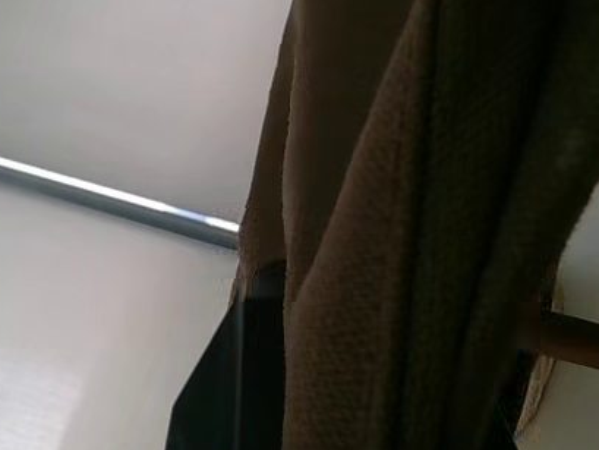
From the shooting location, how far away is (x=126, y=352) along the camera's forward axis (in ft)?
2.282

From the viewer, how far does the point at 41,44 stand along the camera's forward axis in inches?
31.86

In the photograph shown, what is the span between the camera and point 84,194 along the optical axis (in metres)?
0.777

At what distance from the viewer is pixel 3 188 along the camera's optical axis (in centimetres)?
75.7

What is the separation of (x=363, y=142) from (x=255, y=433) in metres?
0.034

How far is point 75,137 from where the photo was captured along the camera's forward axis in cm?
79.4

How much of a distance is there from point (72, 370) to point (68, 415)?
0.053 meters

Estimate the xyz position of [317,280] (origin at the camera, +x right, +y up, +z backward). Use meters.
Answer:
(0.002, -0.006, -0.064)

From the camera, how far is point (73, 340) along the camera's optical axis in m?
0.688

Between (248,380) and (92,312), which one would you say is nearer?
(248,380)

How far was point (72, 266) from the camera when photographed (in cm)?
73.2

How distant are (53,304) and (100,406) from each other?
0.144 meters

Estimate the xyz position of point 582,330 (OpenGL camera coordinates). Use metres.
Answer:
(0.056, -0.021, -0.117)

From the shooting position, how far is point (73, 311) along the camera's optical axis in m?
0.705

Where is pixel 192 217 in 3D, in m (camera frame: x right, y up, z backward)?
(-0.150, 0.010, -0.801)

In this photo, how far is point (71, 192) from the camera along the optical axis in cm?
77.4

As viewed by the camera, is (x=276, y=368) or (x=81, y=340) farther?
(x=81, y=340)

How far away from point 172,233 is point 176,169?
0.094 meters
